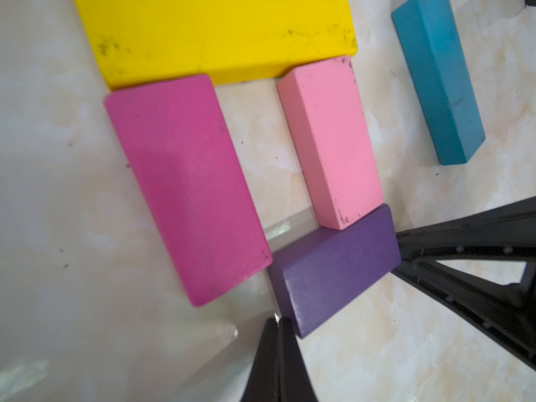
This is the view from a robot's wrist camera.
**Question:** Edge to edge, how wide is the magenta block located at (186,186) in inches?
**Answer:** 1 in, roughly.

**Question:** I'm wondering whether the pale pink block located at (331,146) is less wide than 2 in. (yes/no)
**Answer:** yes

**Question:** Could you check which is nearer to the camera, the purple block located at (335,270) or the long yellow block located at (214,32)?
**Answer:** Closer: the long yellow block

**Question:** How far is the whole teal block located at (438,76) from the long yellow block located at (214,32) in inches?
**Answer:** That's roughly 5 in.

